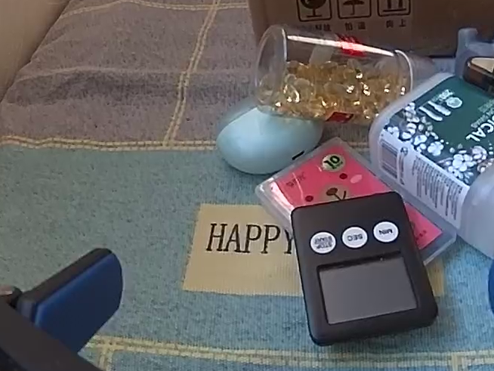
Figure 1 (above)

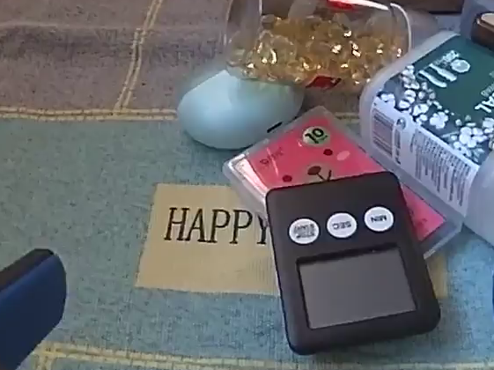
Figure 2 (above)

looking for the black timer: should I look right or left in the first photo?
right
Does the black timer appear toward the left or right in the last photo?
right
